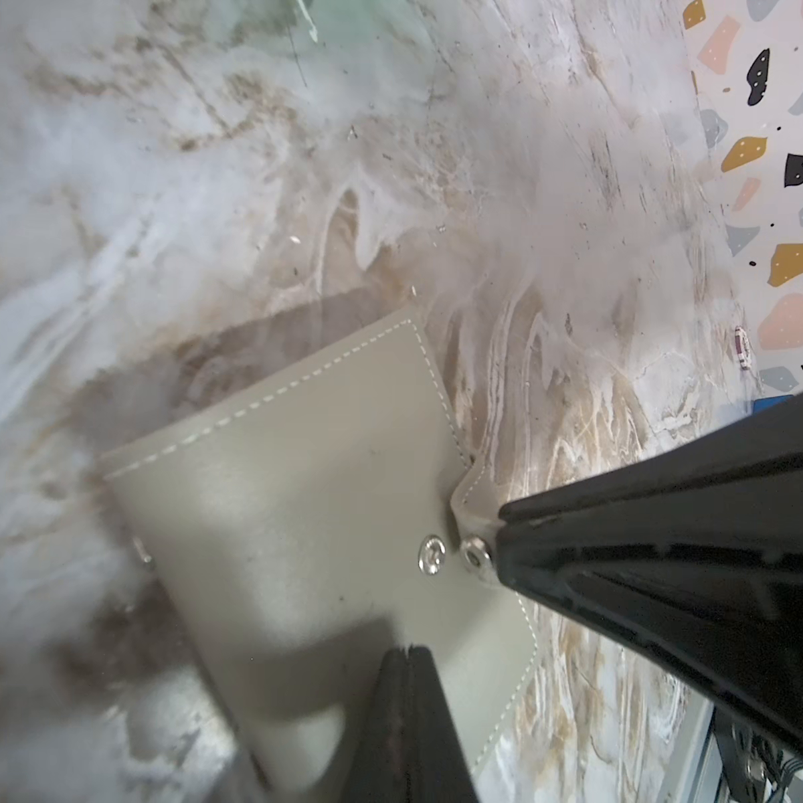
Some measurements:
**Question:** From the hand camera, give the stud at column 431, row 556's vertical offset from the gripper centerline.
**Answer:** 1.4 cm up

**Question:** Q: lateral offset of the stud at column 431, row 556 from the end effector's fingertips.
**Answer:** 0.7 cm right

